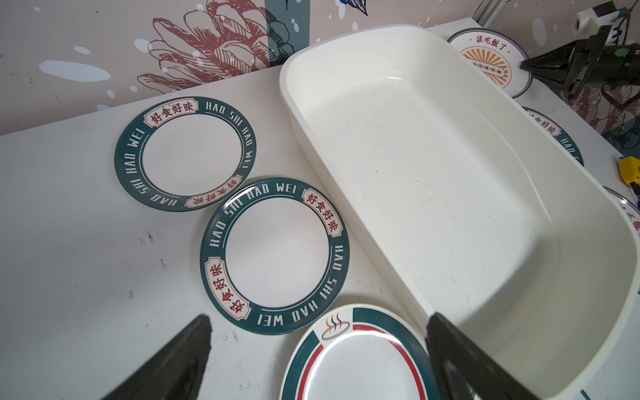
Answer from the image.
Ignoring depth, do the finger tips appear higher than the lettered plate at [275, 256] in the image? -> no
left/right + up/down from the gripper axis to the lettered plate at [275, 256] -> 54 mm left, then 105 mm down
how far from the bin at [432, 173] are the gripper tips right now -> 353 mm
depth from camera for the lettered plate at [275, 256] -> 285 mm
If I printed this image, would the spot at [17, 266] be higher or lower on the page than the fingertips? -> higher
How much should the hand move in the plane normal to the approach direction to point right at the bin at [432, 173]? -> 193 mm right, then 52 mm down
